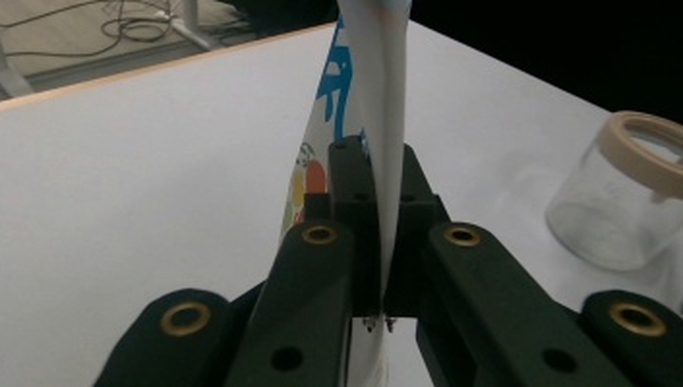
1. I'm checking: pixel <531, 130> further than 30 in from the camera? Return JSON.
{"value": false}
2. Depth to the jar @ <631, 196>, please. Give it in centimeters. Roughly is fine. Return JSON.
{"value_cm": 27}
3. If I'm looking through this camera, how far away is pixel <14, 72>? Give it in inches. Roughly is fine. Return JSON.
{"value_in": 58}
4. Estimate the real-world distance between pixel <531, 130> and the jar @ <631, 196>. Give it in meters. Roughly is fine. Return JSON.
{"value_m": 0.19}
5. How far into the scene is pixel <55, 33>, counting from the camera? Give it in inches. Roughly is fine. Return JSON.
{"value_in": 69}
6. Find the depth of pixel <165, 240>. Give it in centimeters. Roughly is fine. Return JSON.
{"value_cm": 26}
